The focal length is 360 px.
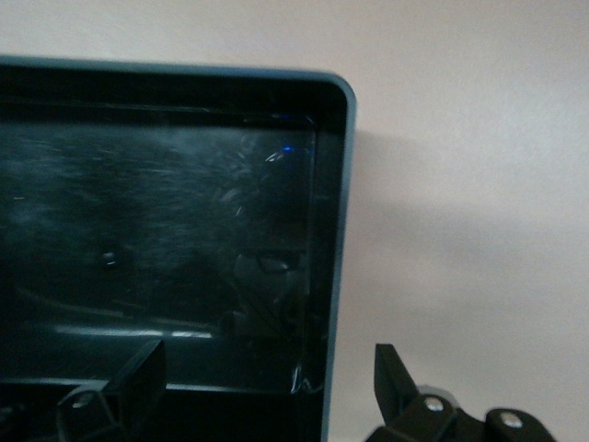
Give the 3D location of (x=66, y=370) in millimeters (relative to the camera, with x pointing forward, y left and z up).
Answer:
(284, 186, -120)

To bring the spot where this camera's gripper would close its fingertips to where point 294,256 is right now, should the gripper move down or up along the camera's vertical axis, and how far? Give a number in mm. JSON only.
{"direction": "up", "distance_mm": 34}

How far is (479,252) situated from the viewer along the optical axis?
270mm

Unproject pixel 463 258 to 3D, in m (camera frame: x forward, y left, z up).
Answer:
(0.271, -0.127, -0.027)

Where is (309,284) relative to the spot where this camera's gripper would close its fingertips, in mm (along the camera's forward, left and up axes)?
(109, -21, 12)

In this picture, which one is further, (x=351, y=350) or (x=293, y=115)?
(x=351, y=350)

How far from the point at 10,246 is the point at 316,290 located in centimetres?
23.1

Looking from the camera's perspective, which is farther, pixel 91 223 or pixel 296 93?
pixel 91 223

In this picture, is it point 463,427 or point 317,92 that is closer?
point 463,427

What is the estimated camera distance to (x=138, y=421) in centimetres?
12.5

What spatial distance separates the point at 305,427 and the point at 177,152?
0.730 ft

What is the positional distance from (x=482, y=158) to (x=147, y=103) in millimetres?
236

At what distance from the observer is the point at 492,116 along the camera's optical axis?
24.9cm

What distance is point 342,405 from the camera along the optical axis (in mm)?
297

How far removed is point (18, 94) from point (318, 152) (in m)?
0.198

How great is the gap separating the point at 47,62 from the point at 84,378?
0.806ft

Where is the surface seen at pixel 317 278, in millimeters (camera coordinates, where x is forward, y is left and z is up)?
(240, -14, -38)

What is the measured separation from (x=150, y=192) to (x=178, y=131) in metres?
0.049

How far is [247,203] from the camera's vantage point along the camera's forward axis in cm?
25.9

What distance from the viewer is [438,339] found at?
28.5 centimetres

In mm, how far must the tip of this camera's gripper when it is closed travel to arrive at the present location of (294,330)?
120

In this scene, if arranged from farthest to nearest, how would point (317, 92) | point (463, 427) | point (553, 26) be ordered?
point (553, 26) > point (317, 92) > point (463, 427)

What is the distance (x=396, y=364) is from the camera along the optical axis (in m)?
0.128

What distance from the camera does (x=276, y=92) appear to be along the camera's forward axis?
180 mm

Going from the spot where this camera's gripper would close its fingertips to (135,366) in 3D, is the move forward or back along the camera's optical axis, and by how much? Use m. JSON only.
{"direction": "back", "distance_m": 0.037}

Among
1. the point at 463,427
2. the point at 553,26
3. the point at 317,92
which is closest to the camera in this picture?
the point at 463,427

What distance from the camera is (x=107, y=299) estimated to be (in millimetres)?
274
